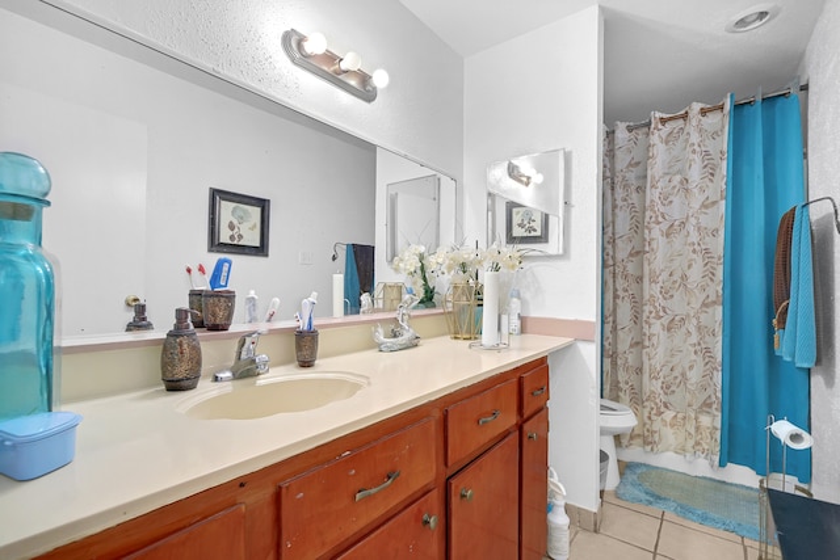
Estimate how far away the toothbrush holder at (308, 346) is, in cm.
115.8
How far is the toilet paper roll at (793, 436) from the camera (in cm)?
145.1
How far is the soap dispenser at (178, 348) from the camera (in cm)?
88.7
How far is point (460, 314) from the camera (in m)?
1.74
